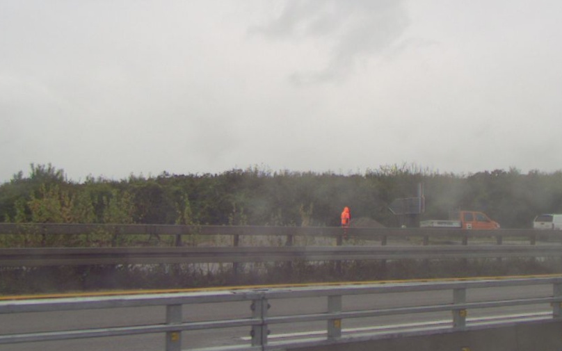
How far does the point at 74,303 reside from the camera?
372 inches

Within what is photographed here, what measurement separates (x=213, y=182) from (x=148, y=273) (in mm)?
47654

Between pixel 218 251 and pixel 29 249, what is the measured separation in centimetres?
368

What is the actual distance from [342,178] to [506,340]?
2108 inches

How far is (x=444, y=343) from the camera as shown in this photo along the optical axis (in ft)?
21.4

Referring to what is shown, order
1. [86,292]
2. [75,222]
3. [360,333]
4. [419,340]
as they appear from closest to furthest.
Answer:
[360,333] < [419,340] < [86,292] < [75,222]

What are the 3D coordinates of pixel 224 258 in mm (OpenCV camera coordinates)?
(-1240, 1740, 14665)

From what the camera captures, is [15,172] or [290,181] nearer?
[290,181]

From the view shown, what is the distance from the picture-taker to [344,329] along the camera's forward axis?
5.79 m

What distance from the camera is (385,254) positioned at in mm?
17677

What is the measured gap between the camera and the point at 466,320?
6.62 meters

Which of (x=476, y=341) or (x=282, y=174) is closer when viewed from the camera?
(x=476, y=341)

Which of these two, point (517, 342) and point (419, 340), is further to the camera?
point (517, 342)

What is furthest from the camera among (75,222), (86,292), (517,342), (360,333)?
(75,222)

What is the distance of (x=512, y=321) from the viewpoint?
24.1 feet

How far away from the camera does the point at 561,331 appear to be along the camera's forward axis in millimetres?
7378

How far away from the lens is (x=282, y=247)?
14450 millimetres

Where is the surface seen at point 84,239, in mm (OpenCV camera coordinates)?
(-3564, 1111, 12205)

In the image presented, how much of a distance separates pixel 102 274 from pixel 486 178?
5371 centimetres

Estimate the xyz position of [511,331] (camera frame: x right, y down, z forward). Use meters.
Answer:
(2.39, 1.56, 7.17)

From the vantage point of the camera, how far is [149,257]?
12.8 metres

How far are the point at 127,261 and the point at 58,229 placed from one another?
161 cm

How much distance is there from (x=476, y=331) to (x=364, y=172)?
2219 inches
